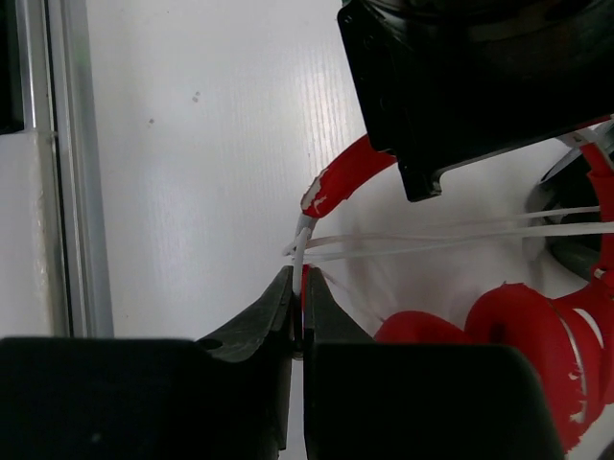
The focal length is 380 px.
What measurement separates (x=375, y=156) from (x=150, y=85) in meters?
0.218

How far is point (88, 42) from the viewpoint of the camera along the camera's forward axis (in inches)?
11.96

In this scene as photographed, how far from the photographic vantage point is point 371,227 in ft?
0.927

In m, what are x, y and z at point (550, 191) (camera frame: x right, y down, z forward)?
(0.168, -0.026, 0.267)

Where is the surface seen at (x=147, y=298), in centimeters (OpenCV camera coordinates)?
(-12.8, 5.4, 28.4)

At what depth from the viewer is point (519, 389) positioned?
0.102 feet

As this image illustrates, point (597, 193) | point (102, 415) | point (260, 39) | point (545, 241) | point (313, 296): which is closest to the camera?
point (102, 415)

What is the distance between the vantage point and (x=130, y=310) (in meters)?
0.284

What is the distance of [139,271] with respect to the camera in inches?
11.26

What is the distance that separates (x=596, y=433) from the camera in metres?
0.266

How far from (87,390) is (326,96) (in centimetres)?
28.7

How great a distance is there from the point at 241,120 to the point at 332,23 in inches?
4.17

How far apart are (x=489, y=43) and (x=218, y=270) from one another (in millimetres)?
239

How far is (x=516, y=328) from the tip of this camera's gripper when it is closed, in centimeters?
11.9

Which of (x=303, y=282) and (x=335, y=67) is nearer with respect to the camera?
(x=303, y=282)

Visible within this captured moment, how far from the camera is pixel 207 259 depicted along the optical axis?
285 millimetres

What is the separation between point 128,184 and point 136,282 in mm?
76

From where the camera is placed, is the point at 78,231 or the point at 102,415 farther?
the point at 78,231

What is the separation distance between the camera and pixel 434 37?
9.9cm

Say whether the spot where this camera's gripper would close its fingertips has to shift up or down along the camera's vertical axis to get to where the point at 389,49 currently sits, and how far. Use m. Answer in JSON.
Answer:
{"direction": "up", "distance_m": 0.072}

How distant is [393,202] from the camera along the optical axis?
28.4 centimetres

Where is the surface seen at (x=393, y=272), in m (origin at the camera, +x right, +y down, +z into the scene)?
(0.058, 0.034, 0.279)

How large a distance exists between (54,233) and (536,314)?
13.08 inches

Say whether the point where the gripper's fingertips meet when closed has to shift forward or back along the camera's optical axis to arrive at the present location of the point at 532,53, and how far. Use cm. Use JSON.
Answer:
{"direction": "back", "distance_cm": 6.3}

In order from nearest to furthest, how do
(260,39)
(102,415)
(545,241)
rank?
1. (102,415)
2. (545,241)
3. (260,39)

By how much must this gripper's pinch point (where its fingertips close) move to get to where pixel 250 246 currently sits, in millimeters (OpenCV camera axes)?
(-43, -4, 135)
